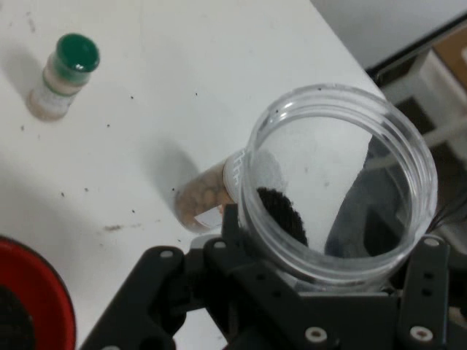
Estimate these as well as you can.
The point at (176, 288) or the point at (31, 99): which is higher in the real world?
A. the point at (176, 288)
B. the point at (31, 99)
A. the point at (176, 288)
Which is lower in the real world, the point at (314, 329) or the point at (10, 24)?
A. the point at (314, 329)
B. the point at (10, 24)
B. the point at (10, 24)
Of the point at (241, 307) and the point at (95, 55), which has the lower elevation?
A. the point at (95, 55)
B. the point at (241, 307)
A. the point at (95, 55)
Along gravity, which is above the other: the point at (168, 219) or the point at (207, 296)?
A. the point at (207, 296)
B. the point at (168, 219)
A. the point at (207, 296)
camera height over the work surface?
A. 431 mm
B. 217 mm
A. 431 mm
